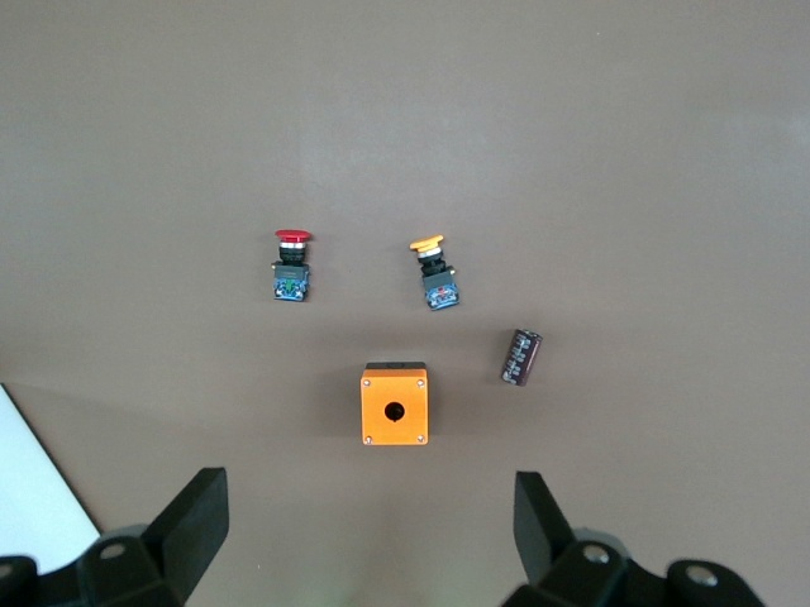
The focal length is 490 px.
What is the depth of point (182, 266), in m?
0.573
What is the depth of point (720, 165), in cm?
54.8
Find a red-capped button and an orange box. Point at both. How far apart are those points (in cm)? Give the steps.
Red-capped button: at (287, 234), depth ≈ 54.2 cm
Orange box: at (392, 386), depth ≈ 53.1 cm
Offset across the image ≈ 20.3 cm
Depth offset = 54.2 - 53.1 = 1.1 cm
Straight-line distance = √(offset across the image² + depth offset²) = √(20.3² + 1.1²) = 20.3 cm
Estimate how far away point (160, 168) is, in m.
0.556
